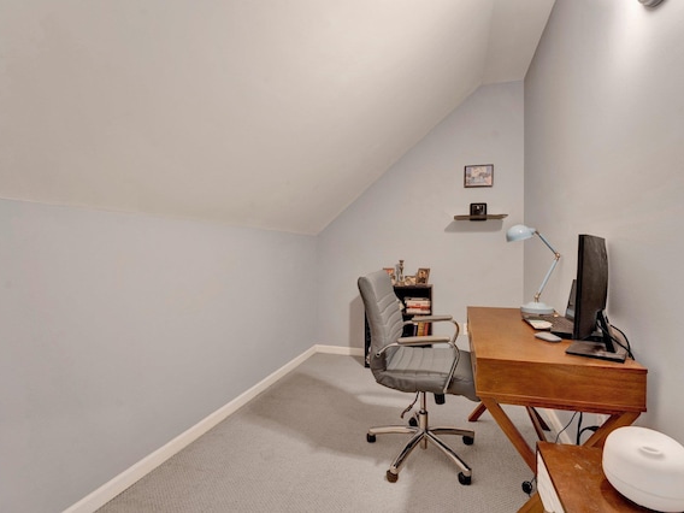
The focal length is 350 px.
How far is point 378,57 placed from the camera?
7.08 ft

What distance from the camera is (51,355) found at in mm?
1595

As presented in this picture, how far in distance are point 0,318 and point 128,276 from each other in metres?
0.56

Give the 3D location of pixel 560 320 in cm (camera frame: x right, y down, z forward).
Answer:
(124, 37, 194)

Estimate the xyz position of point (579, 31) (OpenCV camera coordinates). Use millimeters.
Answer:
(1387, -1309, 1986)

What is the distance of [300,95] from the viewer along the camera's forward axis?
2.01 m

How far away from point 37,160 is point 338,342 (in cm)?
338

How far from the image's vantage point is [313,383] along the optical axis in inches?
132

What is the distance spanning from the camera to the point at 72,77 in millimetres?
1195

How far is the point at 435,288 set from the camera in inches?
154

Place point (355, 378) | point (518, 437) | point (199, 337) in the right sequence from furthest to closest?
1. point (355, 378)
2. point (199, 337)
3. point (518, 437)

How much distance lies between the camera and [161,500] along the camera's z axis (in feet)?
5.98

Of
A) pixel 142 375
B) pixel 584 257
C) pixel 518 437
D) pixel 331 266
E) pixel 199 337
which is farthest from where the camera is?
pixel 331 266

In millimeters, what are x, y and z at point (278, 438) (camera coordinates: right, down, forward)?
(-421, 1228, 2391)

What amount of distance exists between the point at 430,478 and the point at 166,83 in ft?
7.59

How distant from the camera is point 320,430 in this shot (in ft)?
8.19

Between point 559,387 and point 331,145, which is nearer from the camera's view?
point 559,387

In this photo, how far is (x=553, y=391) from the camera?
1.28 m

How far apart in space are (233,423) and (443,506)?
5.15ft

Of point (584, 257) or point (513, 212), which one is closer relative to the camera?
point (584, 257)

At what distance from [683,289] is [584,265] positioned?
282 mm

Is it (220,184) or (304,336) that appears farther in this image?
(304,336)

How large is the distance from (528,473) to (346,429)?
1163 mm
